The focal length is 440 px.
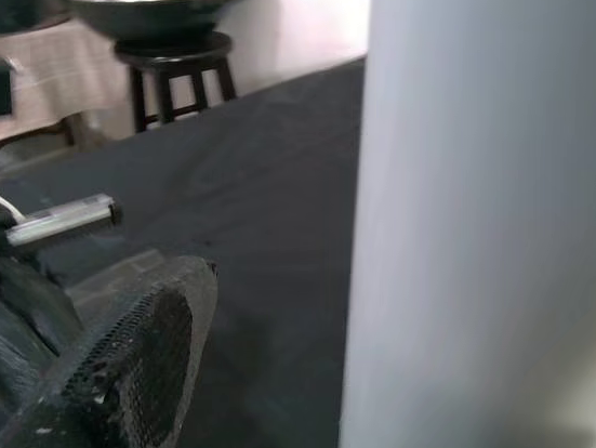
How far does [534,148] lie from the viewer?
6.9 centimetres

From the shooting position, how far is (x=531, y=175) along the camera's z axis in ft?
0.170

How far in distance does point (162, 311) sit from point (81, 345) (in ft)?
0.046

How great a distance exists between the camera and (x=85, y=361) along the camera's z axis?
6.4cm

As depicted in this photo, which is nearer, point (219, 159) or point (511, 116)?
point (511, 116)

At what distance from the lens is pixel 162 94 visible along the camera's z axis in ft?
3.268

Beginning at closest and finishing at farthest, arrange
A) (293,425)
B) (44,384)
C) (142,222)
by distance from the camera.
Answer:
(44,384), (293,425), (142,222)

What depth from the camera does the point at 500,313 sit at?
61 mm

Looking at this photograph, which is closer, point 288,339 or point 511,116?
point 511,116

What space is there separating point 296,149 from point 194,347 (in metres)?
0.385

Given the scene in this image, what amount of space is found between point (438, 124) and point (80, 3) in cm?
103.2

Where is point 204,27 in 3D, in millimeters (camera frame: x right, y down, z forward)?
(-211, -447, 998)

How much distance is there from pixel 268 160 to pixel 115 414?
0.385 meters

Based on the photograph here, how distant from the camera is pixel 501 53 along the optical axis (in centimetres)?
6.6

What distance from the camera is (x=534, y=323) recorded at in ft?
0.202

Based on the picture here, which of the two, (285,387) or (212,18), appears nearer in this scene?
(285,387)

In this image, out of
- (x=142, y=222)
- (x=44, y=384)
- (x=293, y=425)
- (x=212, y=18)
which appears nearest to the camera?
(x=44, y=384)

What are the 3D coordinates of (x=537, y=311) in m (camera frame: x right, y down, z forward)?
(0.034, 0.012, 0.061)

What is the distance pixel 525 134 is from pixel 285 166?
366 millimetres

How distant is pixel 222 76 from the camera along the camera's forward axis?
3.449 feet

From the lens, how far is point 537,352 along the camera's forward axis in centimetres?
6.4

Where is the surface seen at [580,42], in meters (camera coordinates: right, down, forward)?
(0.041, -0.026, 0.061)

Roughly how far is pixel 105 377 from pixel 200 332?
0.089 ft
